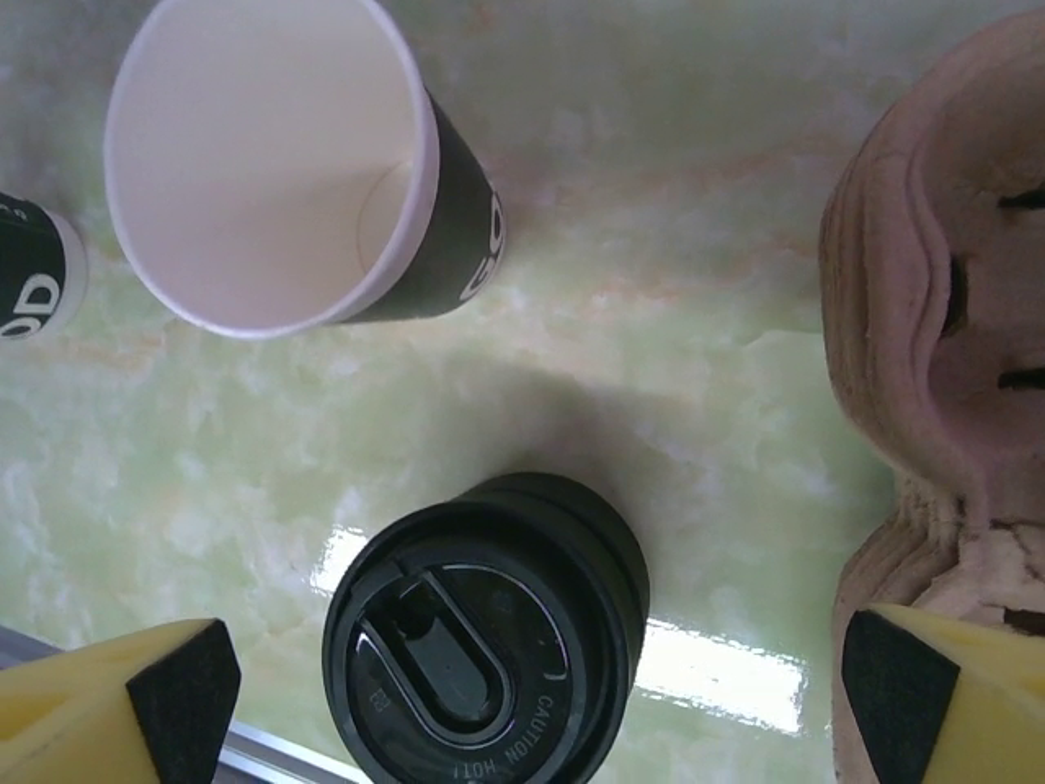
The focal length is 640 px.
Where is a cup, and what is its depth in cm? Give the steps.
Position in the image: (41, 249)
Edge pixels: (44, 209), (44, 332)
Apparent size = 332 - 209 = 123 px
Actual size ~ 5.5 cm
Distance = focal length * actual size / apparent size = 640 * 5.5 / 123 = 28.6 cm
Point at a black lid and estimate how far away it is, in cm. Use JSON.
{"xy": [487, 619], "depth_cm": 16.8}
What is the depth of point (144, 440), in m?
0.29
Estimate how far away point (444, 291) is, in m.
0.20
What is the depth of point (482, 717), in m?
0.17
